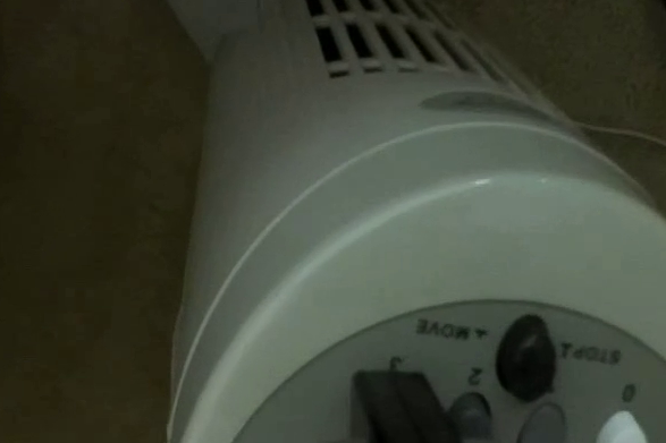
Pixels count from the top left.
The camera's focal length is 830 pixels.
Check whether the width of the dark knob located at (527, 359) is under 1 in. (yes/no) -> Yes.
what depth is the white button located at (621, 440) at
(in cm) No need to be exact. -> 18 cm.
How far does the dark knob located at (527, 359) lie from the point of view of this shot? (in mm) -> 174 mm.
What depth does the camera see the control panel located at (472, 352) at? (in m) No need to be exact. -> 0.18 m.
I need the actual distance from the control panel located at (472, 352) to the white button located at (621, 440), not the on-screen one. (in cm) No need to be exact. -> 4 cm.
